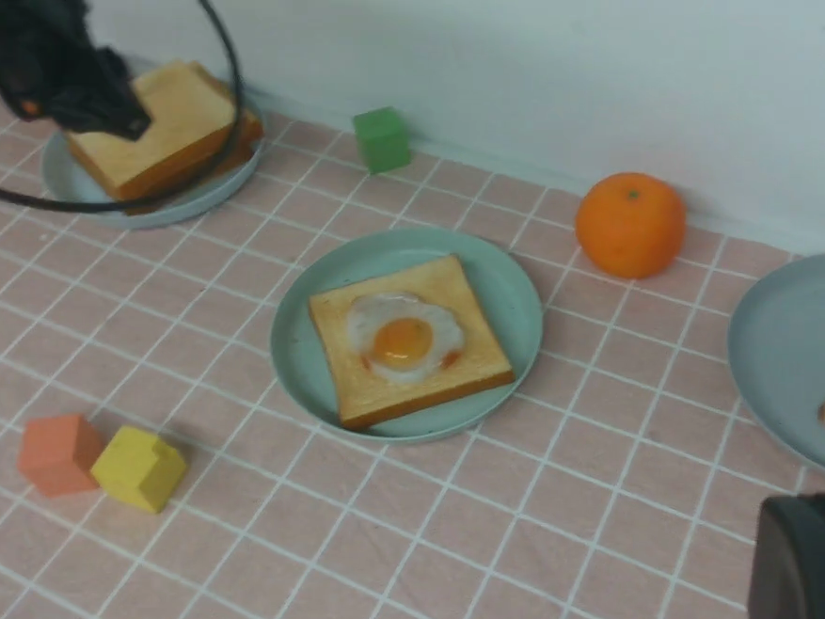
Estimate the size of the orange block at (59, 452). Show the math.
Physical size ≈ 4.8 cm
Edge pixels: (55, 418), (65, 493)
Size in the image = √((65 − 55)² + (493 − 418)²) = 76 px
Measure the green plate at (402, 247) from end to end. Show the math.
Physical size ≈ 19.0 cm
Edge pixels: (271, 335), (542, 335)
Size in the image = 542 − 271 = 271 px
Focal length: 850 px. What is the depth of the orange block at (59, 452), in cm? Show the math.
Distance = focal length × physical size ÷ size in the image = 850 × 4.8 ÷ 76 = 53.7 cm
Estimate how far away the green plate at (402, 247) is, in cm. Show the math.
Distance = focal length × physical size ÷ size in the image = 850 × 19.0 ÷ 271 = 59.6 cm
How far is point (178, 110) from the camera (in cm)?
70.5
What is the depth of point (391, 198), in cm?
70.4
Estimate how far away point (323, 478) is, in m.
0.543
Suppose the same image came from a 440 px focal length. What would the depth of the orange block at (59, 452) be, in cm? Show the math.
Distance = focal length × physical size ÷ size in the image = 440 × 4.8 ÷ 76 = 27.8 cm
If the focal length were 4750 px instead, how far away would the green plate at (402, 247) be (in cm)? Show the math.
Distance = focal length × physical size ÷ size in the image = 4750 × 19.0 ÷ 271 = 333.0 cm
